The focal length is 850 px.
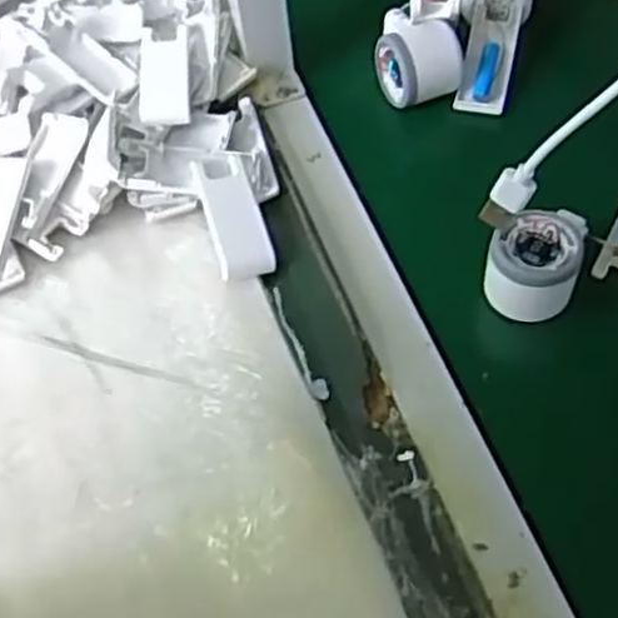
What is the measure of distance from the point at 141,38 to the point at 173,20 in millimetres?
31

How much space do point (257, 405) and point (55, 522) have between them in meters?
0.143

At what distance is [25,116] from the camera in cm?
67.5

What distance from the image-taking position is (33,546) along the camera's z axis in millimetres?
506

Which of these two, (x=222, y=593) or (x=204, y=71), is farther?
(x=204, y=71)

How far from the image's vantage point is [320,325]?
0.587 m

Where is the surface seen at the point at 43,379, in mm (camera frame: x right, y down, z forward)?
(-182, 49, 583)

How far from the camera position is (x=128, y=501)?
51.7 cm

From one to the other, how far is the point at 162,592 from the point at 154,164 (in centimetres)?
31.5

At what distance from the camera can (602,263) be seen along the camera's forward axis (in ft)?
1.957

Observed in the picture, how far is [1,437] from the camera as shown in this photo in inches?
22.19

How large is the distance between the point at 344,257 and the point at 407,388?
0.120 m

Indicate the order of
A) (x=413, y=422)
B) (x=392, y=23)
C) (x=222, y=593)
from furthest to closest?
1. (x=392, y=23)
2. (x=413, y=422)
3. (x=222, y=593)

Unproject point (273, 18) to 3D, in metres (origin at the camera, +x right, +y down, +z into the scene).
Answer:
(-0.028, -0.230, 0.690)

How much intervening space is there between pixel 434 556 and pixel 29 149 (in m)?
0.428

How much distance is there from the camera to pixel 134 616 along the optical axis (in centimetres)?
47.0

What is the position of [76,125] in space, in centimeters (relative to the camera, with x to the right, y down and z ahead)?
(-18.1, -14.2, 67.4)

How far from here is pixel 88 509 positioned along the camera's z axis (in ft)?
1.695

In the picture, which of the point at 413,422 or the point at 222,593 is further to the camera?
the point at 413,422

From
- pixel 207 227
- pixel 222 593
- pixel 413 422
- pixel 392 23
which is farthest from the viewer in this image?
pixel 392 23

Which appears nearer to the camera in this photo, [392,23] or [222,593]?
[222,593]

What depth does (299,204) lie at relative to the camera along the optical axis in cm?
65.1

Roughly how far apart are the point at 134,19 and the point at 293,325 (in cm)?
31.9
